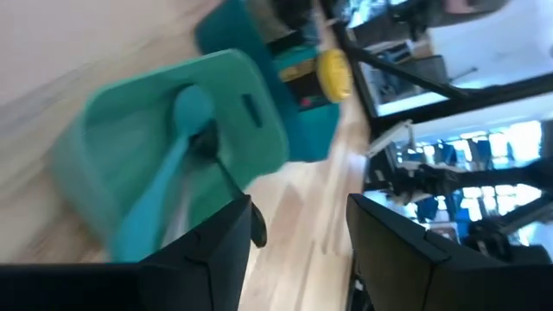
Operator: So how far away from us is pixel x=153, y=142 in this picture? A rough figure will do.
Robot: 8 in
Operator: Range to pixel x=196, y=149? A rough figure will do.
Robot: 9 in
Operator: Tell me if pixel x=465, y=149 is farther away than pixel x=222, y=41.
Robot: Yep
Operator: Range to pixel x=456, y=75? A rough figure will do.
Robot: 150 in
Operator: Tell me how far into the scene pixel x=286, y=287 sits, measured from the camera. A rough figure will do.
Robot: 12 in
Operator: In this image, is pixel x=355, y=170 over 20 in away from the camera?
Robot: Yep
